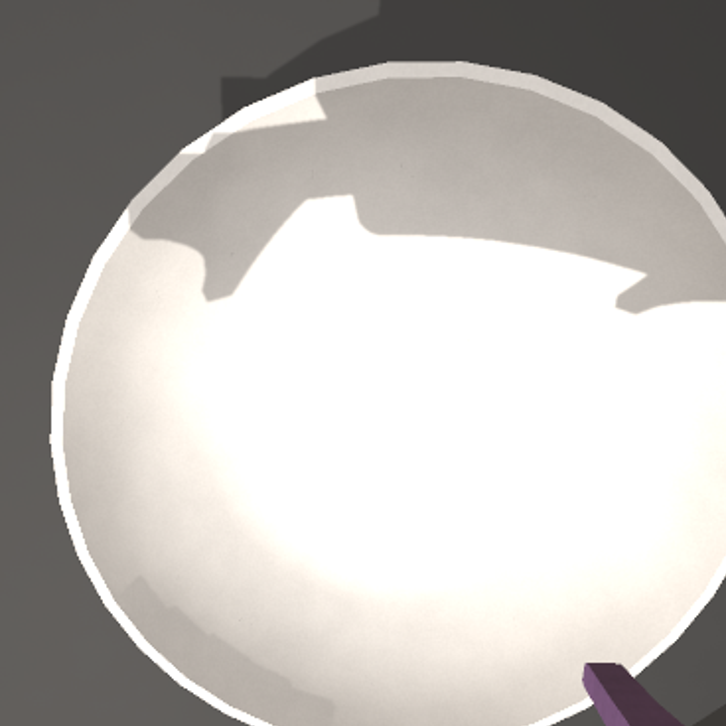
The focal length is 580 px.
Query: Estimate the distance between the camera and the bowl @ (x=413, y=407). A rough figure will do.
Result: Looks like 189 millimeters.
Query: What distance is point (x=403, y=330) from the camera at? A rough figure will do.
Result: Point (x=403, y=330) sits about 184 millimeters away.
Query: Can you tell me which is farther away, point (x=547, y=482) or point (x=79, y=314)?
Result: It's point (x=547, y=482).
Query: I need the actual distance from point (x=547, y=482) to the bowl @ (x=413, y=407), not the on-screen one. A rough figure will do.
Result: That's roughly 51 millimeters.
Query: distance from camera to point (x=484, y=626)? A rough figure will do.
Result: Depth: 188 millimeters.
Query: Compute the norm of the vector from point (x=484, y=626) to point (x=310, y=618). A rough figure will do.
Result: The distance is about 58 millimeters.
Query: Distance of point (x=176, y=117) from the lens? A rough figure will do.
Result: The depth is 173 millimeters.
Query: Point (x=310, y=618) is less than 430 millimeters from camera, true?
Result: yes
